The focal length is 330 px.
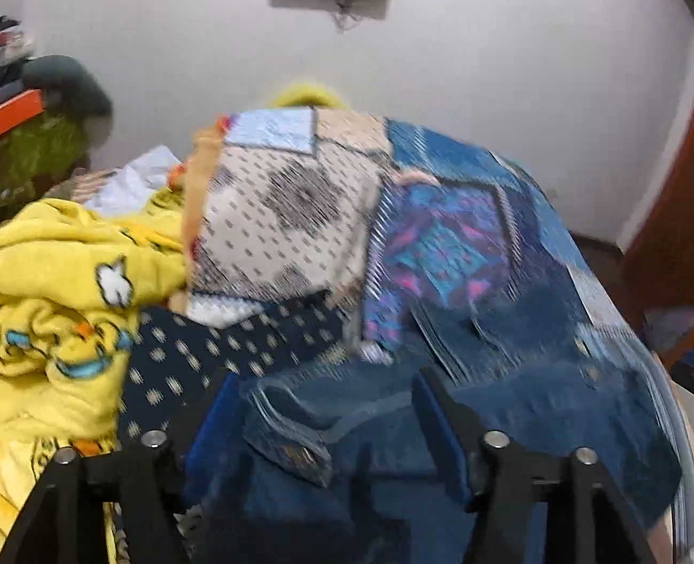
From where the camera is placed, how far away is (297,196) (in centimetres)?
39.1

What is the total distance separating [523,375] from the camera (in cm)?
23.5

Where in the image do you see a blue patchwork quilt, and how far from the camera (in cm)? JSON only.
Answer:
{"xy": [475, 233], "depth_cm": 42.1}

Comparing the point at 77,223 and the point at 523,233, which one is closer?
the point at 77,223

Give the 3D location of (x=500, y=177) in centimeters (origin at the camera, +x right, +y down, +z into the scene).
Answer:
(27.1, -18.3, 51.4)

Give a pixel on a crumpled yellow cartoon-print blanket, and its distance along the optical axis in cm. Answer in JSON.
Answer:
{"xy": [57, 293], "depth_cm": 19.7}

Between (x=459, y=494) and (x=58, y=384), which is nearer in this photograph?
(x=459, y=494)

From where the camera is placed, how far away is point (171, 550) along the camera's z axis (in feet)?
0.123

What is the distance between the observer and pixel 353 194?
0.425m

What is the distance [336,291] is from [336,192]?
131 mm

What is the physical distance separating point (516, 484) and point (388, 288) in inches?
12.79

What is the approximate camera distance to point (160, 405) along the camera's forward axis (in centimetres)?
20.8

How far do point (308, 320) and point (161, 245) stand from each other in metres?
0.186

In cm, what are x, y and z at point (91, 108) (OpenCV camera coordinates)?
(-100.6, -71.2, 87.8)

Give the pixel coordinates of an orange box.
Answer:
(6, 115)

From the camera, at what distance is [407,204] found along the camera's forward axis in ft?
1.488

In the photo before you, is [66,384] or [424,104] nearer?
[66,384]

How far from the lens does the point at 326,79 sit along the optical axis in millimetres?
1056

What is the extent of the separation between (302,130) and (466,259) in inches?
11.54

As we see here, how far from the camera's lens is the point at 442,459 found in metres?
0.081
